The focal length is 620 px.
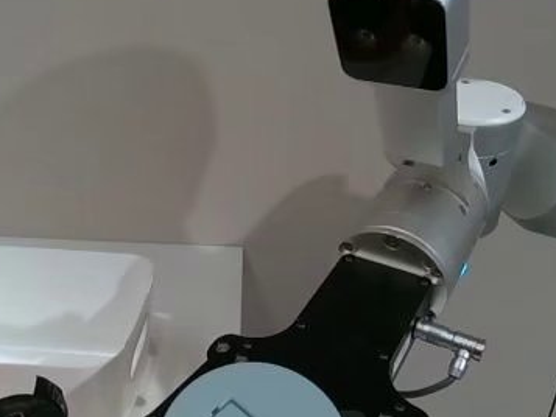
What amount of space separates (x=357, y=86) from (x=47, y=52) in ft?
1.34

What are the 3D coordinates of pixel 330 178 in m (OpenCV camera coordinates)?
(0.072, -0.041, 0.869)

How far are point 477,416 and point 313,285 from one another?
37.4cm

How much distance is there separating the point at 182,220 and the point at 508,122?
23.89 inches

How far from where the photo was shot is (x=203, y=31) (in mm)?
796

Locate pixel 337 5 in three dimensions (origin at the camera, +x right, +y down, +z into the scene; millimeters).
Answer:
(20, -71, 220)

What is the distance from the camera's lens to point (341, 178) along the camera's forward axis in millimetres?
870

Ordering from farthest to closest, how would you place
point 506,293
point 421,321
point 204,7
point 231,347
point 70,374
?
point 506,293 > point 204,7 > point 70,374 > point 421,321 > point 231,347

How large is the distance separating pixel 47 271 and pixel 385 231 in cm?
42.4

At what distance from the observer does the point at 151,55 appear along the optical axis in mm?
802

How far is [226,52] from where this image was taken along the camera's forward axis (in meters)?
0.81

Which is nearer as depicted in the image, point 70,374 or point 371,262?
point 371,262

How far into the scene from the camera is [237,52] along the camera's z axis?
806 mm

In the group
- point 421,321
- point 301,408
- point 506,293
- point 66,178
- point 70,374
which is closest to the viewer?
point 301,408

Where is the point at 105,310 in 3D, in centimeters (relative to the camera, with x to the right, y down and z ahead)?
(-17.9, 10.5, 61.7)

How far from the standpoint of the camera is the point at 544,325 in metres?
0.97

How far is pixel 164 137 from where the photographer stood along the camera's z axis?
0.84 meters

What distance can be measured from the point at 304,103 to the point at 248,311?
0.33 meters

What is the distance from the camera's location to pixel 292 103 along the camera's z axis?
2.730 ft

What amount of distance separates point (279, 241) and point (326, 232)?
69mm

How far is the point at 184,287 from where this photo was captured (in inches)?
30.83

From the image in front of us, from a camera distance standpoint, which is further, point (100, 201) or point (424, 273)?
point (100, 201)

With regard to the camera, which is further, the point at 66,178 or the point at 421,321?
the point at 66,178
